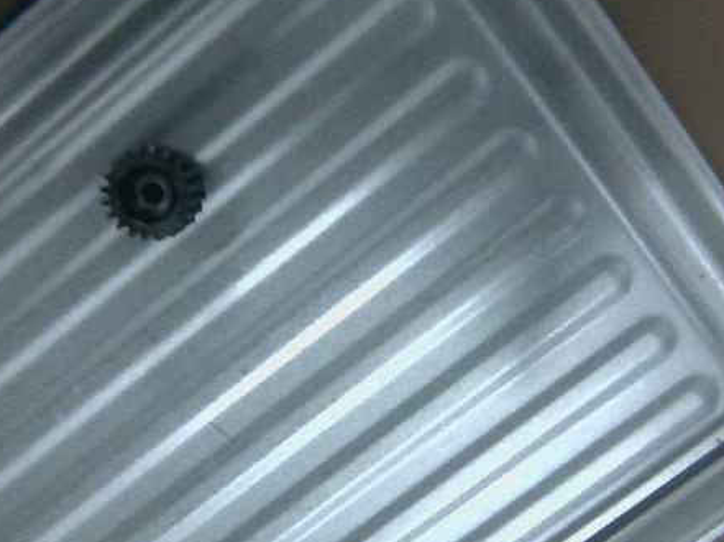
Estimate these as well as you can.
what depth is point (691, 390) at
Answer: 20.7 centimetres
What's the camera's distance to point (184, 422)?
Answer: 21.6 centimetres
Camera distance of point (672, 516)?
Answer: 21.0 centimetres
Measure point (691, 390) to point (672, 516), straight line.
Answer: 3.7 centimetres
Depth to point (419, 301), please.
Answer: 20.9 centimetres
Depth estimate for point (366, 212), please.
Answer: 20.6 centimetres
